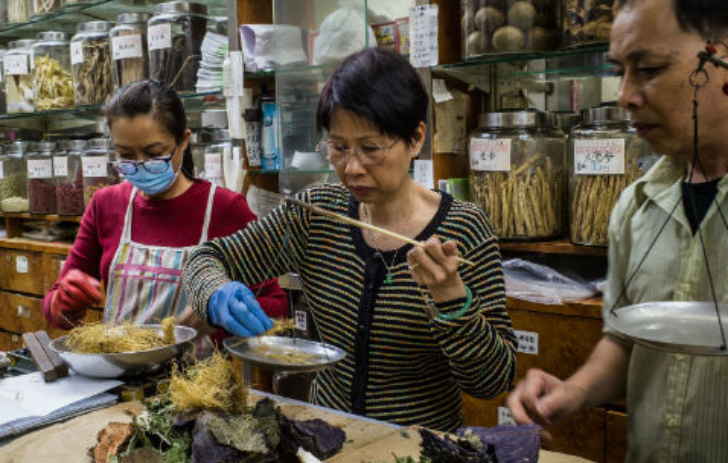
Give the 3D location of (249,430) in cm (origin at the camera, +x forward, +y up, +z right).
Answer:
(140, -40, -23)

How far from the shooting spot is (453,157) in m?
2.76

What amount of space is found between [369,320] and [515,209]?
38.2 inches

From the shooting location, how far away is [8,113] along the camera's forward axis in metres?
4.62

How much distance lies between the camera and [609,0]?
2.21 m

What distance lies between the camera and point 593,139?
90.0 inches

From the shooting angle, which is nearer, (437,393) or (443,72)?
(437,393)

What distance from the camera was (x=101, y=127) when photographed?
13.6 ft

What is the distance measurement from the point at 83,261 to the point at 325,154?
111cm

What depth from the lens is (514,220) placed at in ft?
8.15

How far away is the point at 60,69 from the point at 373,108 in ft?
11.1

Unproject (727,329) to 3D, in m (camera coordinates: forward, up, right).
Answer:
(1.20, -0.17, 0.61)

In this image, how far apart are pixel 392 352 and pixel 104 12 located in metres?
3.51

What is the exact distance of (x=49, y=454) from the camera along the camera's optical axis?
143 centimetres

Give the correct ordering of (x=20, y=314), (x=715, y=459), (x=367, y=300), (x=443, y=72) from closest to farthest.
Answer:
(x=715, y=459) → (x=367, y=300) → (x=443, y=72) → (x=20, y=314)

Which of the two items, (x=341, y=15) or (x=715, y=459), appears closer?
(x=715, y=459)

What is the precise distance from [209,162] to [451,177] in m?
1.26

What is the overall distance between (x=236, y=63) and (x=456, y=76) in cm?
108

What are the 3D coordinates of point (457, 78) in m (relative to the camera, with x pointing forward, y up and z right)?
(2.71, 0.58, 0.36)

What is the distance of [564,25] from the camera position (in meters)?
2.34

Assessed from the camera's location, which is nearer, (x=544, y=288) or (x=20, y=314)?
(x=544, y=288)

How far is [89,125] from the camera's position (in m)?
4.63

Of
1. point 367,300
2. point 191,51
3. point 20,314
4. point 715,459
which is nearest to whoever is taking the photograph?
point 715,459
